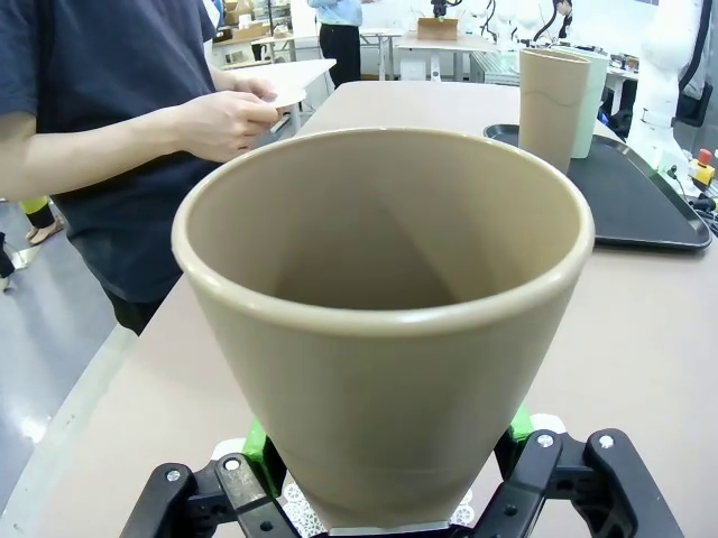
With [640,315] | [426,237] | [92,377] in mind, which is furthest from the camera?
[92,377]

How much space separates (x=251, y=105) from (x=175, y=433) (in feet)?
1.18

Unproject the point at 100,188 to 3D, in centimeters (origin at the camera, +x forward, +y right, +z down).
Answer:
(43.5, -32.6, -10.6)

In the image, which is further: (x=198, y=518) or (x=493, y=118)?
(x=493, y=118)

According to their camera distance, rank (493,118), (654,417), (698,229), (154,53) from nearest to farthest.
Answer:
(654,417)
(698,229)
(154,53)
(493,118)

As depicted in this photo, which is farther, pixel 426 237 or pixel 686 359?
pixel 686 359

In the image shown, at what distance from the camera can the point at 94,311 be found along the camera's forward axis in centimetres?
165.9

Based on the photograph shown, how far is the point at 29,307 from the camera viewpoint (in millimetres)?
1691

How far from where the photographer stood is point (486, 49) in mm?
1915

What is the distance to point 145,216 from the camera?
0.48m

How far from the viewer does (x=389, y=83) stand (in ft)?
3.09

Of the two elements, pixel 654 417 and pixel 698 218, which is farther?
pixel 698 218

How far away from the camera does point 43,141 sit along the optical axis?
344mm

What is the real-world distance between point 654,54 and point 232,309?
101.0 centimetres

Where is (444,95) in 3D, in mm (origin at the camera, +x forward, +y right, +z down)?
(827, 192, -392)

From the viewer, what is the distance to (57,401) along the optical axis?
1.24m

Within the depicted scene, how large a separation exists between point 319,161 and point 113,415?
23.7 centimetres

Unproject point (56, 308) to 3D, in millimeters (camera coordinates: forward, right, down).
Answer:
(1684, -1552, 185)

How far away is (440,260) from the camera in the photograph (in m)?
0.12

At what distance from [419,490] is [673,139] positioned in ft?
3.50

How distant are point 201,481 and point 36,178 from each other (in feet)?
1.45

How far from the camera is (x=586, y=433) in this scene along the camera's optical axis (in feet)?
0.68

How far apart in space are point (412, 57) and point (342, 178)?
3.63m
